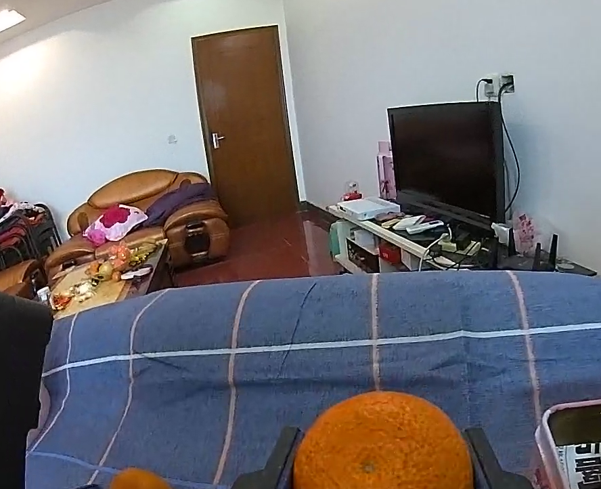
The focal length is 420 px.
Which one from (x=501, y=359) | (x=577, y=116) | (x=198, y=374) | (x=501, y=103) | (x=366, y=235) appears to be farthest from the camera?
(x=366, y=235)

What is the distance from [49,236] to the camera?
358.5 centimetres

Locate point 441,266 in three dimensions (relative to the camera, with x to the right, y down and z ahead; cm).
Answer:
(47.4, 6.7, 135.2)

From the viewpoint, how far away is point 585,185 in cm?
110.8

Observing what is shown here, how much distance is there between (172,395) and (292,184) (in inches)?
167.69

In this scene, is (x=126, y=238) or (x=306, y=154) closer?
(x=126, y=238)

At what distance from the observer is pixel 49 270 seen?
292.7 cm

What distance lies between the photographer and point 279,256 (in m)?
3.175

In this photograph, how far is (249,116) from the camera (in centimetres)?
418.3

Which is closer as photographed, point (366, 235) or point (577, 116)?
point (577, 116)

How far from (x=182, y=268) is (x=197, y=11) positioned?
2.712m

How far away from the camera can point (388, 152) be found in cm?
224.2

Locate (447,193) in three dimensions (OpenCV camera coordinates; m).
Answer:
(0.605, -0.229, 1.668)

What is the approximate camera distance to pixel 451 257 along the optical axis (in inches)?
53.55

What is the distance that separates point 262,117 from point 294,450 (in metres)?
4.365

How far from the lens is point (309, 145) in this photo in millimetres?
4001

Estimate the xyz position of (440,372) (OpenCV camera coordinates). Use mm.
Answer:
(76, 69, 210)

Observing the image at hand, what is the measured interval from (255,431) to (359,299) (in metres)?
0.102

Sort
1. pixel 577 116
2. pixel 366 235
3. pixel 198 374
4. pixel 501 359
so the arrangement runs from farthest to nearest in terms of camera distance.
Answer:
pixel 366 235 > pixel 577 116 > pixel 198 374 > pixel 501 359

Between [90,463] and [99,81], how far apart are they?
437.0 cm

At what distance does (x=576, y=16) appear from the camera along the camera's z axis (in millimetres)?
975

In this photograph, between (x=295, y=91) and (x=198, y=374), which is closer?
(x=198, y=374)

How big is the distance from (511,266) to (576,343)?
1056 mm
